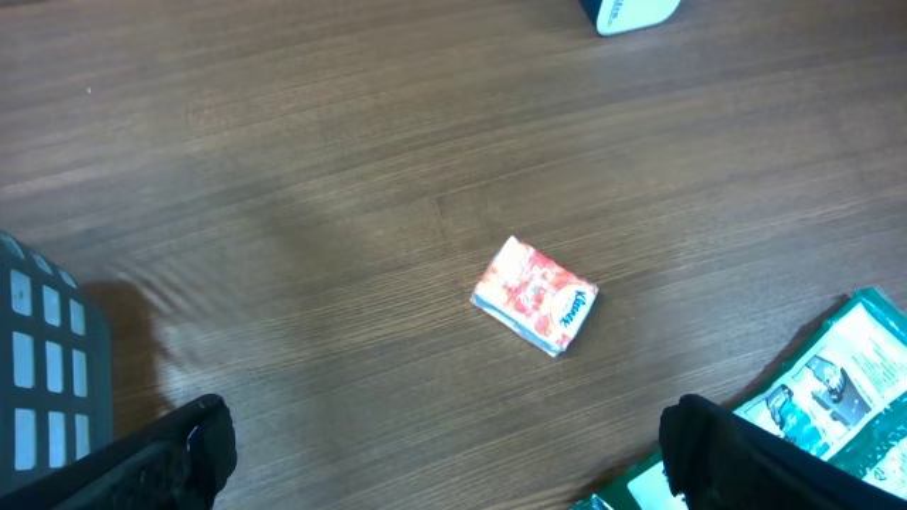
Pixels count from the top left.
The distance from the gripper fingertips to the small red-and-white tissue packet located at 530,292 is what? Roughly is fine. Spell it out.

twenty-three centimetres

